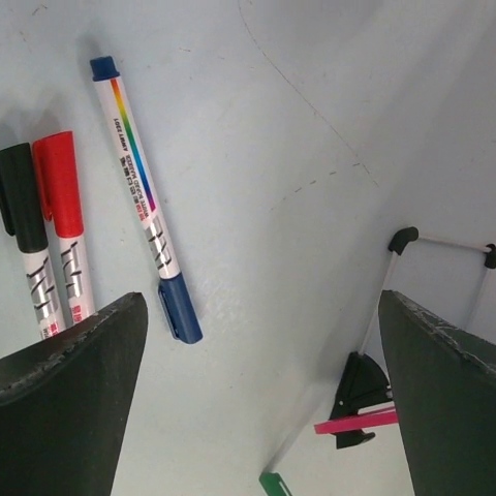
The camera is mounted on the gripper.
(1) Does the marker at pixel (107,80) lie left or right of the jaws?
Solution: left
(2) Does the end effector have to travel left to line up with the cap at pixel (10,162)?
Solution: Yes.
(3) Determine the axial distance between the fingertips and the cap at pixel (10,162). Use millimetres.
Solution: 45
